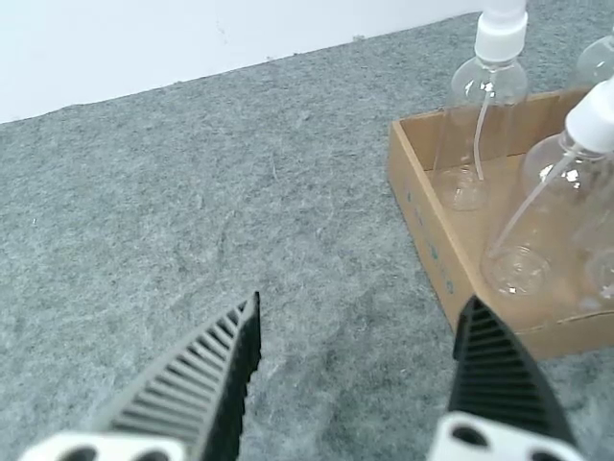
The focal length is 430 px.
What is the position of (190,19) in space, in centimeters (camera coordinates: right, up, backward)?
(-11.4, 21.0, -42.7)

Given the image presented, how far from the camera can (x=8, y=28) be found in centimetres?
38.8

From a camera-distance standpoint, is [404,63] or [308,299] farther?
[404,63]

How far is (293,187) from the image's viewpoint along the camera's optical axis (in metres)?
0.336

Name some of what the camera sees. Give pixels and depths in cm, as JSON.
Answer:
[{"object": "box", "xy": [423, 217], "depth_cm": 25.4}]

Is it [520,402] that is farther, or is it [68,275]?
[68,275]

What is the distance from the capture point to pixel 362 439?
8.30 inches

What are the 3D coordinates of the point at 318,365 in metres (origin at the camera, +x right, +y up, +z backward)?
(0.007, -0.072, -0.237)

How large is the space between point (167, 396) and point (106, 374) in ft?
0.614

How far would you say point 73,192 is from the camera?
36.1cm

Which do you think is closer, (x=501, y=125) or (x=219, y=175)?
(x=501, y=125)

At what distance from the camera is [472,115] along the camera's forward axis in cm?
25.3

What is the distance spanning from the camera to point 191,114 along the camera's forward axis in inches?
16.57

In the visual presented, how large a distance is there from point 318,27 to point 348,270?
1.024ft

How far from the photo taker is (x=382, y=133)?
0.370 meters

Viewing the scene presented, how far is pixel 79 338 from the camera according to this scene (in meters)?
0.265

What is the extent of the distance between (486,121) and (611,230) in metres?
0.093

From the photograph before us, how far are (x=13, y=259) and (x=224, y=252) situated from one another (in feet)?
0.519
